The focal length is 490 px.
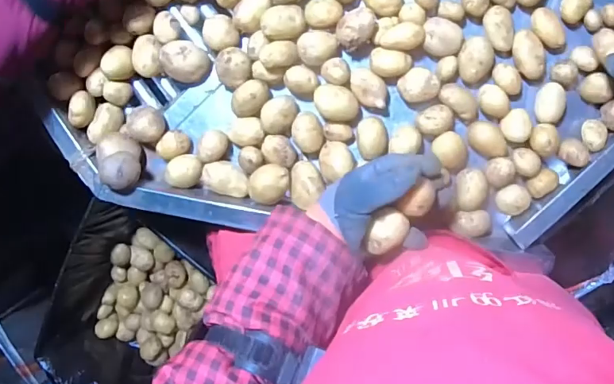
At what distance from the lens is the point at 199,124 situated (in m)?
0.58

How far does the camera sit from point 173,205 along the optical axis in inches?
21.91

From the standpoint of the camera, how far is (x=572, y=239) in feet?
3.66

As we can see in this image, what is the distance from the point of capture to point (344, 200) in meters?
0.43

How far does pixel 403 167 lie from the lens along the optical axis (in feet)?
1.41

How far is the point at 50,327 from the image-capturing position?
2.570 feet

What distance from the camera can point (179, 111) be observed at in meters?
0.58

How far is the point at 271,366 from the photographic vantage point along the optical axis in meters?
0.39

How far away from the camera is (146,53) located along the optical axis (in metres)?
0.54
